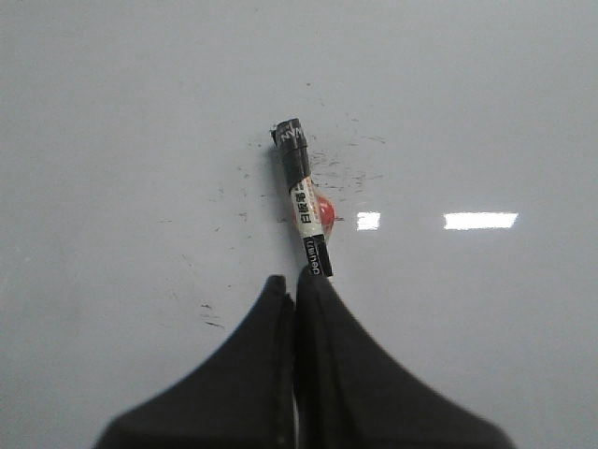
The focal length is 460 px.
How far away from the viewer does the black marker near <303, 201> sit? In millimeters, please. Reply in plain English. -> About 294 mm.
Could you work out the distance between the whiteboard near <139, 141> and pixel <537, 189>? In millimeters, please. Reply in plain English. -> That's roughly 278 mm.
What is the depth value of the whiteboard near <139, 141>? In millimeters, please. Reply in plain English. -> Around 327 mm.
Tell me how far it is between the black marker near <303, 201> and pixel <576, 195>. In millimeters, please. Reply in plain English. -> Somewhere around 187 mm.
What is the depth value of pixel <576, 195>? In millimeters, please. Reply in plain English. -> Roughly 313 mm from the viewpoint.
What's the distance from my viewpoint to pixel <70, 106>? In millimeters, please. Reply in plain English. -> Approximately 330 mm.
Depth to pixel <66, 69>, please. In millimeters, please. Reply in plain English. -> That's 332 mm.
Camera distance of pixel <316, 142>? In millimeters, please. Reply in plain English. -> I'd estimate 323 mm.
